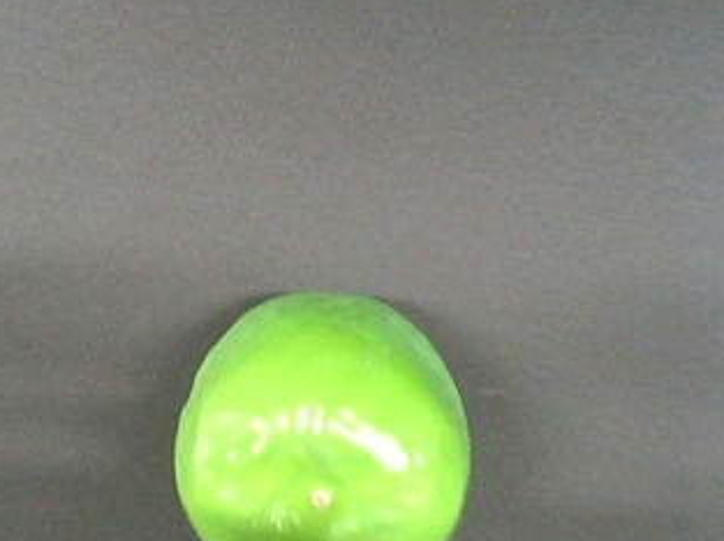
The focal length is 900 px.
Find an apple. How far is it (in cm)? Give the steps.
Position in the image: (322, 451)
Edge pixels: (174, 453), (470, 453)
Apparent span = 470 - 174 = 296 px
True span ≈ 7.0 cm
Distance from the camera = focal length · true span / apparent span = 900 · 7.0 / 296 = 21.3 cm
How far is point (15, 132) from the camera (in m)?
0.249
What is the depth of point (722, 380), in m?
0.257
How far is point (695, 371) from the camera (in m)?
0.257
